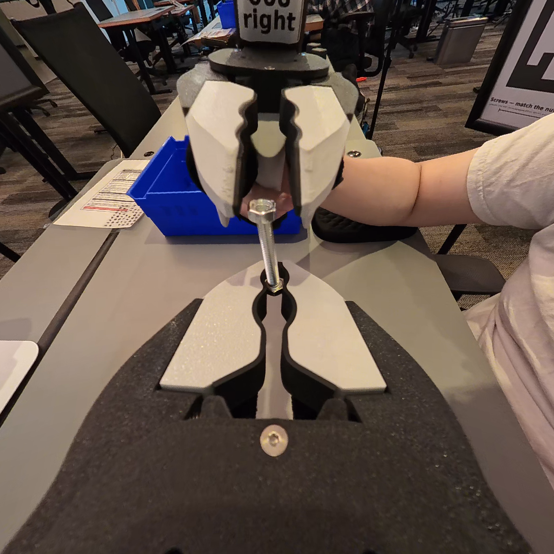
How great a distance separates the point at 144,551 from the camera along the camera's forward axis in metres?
0.036

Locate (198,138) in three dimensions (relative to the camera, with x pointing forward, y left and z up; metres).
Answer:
(0.090, 0.030, 0.054)

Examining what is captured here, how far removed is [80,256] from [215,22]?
2.144 m

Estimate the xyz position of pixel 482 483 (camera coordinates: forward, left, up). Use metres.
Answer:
(0.047, -0.042, -0.042)

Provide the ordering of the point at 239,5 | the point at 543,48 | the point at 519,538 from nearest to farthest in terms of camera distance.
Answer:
the point at 519,538 → the point at 239,5 → the point at 543,48

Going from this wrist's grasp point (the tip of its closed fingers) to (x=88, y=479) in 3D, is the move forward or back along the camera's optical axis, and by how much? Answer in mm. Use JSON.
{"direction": "back", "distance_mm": 98}

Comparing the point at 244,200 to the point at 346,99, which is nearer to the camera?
the point at 346,99

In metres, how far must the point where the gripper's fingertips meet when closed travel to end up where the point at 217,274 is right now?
0.264

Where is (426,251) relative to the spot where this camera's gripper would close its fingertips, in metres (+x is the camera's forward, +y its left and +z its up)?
(0.239, -0.247, 0.035)

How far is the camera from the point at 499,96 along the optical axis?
527 millimetres

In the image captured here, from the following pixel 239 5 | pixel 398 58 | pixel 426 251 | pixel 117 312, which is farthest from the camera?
pixel 398 58

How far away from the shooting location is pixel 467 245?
1.271 meters

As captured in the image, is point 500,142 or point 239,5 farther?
point 500,142

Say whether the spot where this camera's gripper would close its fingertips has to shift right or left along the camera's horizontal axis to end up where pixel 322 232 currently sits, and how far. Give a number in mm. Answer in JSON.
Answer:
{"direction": "right", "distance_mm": 80}

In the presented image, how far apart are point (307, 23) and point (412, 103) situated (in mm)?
1760

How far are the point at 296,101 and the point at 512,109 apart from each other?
2.360ft

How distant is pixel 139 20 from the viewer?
9.434 feet

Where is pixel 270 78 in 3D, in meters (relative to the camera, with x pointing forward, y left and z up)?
(0.130, 0.004, 0.111)

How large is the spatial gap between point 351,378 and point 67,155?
3.531 meters

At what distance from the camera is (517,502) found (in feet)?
0.672

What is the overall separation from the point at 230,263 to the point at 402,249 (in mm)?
292

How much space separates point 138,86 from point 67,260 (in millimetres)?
1149

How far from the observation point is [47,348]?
0.338 metres

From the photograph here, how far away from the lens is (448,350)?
11.27 inches

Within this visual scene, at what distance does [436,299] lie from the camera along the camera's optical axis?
0.329 m

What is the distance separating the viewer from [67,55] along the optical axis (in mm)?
818

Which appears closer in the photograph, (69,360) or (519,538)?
(519,538)
